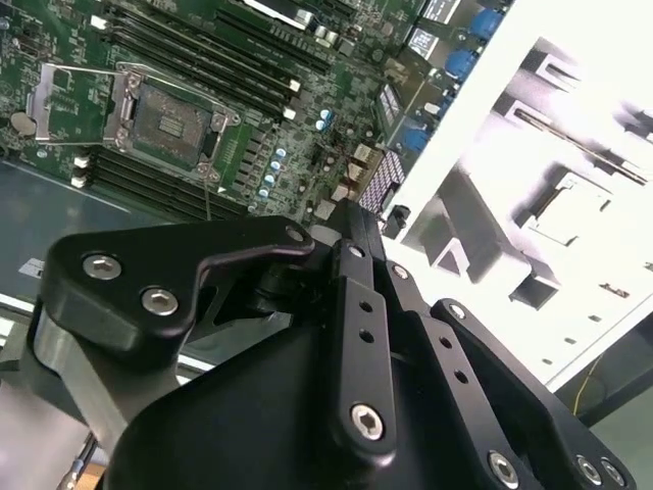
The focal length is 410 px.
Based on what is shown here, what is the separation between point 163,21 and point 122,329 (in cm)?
30.3

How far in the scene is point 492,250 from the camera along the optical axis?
9.98 inches

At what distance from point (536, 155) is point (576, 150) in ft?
0.11

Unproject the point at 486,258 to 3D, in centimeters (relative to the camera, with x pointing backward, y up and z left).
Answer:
(-25.3, -1.0, -10.1)

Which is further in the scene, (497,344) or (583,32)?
(583,32)

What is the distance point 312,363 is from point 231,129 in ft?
0.96

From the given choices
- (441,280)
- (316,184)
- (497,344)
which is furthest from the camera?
(441,280)

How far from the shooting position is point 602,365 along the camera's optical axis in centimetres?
164.0

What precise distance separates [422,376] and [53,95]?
0.37 meters

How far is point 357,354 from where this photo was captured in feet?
0.25

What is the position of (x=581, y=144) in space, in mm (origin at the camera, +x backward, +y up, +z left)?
(-344, 85, -221)

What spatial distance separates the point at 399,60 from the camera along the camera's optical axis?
0.29m

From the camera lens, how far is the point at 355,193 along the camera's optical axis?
1.097ft

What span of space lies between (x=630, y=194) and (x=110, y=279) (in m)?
0.44

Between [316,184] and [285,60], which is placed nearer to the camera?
[285,60]

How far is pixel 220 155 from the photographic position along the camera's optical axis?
350mm

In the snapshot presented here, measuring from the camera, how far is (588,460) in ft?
0.26

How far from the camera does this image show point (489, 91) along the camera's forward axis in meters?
0.17

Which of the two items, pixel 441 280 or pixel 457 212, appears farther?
pixel 441 280

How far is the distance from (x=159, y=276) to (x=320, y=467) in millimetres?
44

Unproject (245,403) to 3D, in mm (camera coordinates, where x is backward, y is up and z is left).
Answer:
(-65, -26, 13)

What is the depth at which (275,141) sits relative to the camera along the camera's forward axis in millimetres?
342

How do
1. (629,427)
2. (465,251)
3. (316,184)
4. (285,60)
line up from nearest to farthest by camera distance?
1. (465,251)
2. (285,60)
3. (316,184)
4. (629,427)
